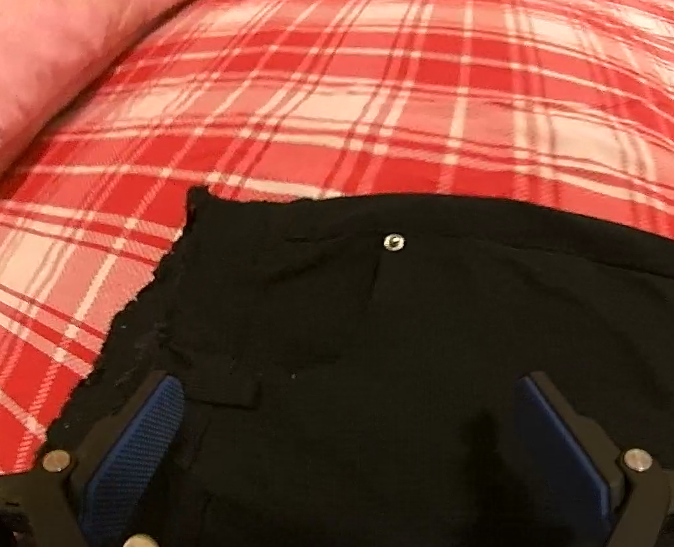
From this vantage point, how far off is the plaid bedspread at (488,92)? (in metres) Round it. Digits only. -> 0.24
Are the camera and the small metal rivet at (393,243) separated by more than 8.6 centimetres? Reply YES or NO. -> YES
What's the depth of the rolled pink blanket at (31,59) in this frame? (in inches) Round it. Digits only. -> 9
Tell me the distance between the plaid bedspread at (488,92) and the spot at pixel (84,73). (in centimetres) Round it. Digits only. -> 37
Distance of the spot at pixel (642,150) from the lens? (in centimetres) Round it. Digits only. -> 20
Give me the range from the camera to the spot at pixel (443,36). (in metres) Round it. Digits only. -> 0.29
